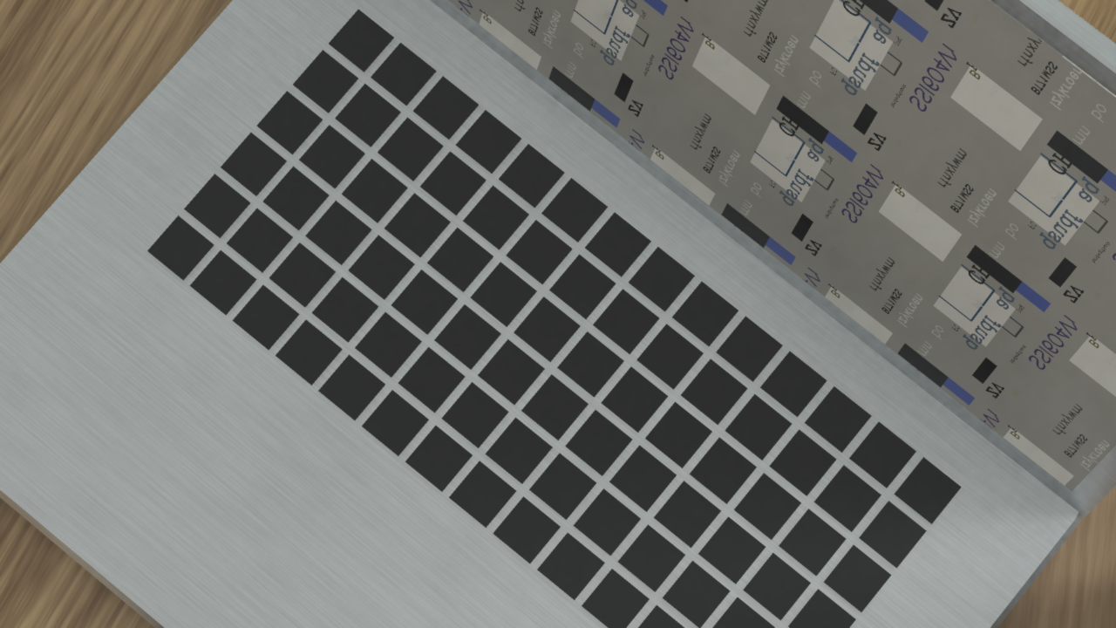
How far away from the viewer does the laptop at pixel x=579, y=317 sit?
Depth: 96 cm.
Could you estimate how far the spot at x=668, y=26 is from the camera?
The camera is 90 cm from the spot at x=668, y=26.
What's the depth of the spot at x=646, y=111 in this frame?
That's 94 cm.
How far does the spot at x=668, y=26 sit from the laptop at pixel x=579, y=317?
Somewhere around 11 cm.
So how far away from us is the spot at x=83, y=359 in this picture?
Roughly 96 cm.
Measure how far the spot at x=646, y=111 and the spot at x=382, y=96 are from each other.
About 10 cm, straight-line.
